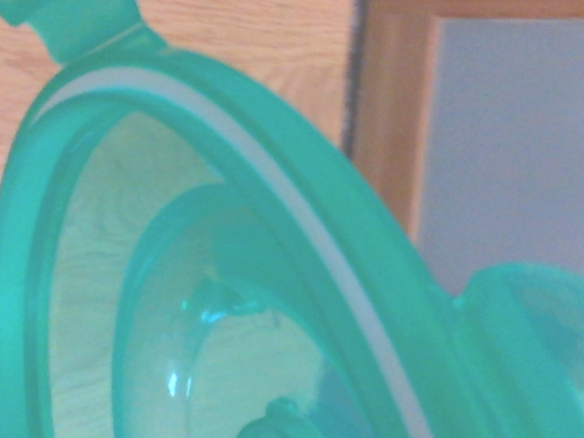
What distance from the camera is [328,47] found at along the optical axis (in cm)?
69.7

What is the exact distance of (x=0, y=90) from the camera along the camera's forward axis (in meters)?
0.435

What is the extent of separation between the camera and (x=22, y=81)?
1.458ft

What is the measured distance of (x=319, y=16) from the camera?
2.233 feet
